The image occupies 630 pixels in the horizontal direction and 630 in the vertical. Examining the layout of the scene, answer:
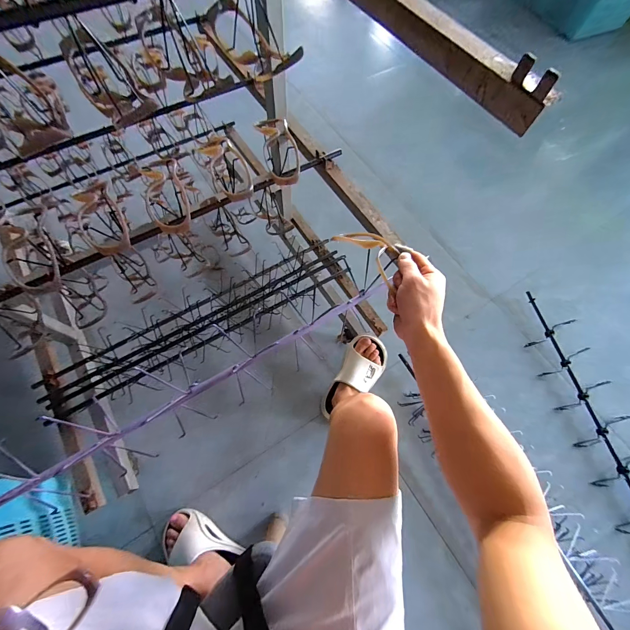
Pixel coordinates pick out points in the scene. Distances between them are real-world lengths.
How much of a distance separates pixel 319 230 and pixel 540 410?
2.759 ft

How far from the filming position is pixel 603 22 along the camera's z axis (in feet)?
4.595

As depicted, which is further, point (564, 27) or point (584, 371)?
point (564, 27)

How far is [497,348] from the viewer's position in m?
0.895

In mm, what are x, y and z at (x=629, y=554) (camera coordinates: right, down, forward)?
(729, 554, 699)

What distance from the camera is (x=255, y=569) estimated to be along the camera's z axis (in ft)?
1.426

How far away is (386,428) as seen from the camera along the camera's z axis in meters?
0.384

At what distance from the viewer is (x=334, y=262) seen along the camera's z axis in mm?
777

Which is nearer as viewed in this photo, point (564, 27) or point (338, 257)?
point (338, 257)

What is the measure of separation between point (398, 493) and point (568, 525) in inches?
22.28

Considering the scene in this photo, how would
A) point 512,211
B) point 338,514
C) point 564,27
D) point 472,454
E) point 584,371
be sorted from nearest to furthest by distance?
point 472,454 → point 338,514 → point 584,371 → point 512,211 → point 564,27

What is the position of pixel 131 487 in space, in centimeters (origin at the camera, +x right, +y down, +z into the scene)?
(-38.9, 36.6, 63.9)

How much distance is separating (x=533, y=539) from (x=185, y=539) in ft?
2.201

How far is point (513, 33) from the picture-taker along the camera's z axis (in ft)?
5.422

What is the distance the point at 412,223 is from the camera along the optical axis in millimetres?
1065

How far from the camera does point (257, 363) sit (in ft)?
2.757

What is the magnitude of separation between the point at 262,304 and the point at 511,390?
2.455 feet

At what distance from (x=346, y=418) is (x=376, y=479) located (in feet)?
0.252

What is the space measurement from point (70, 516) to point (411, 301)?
2.624ft

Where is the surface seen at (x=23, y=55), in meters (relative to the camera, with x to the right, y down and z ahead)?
(-0.512, -0.456, 0.530)

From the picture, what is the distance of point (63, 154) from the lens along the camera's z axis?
21.68 inches

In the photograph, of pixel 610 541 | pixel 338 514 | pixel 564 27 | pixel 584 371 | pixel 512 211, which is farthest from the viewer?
pixel 564 27

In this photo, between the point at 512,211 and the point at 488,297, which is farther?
the point at 512,211
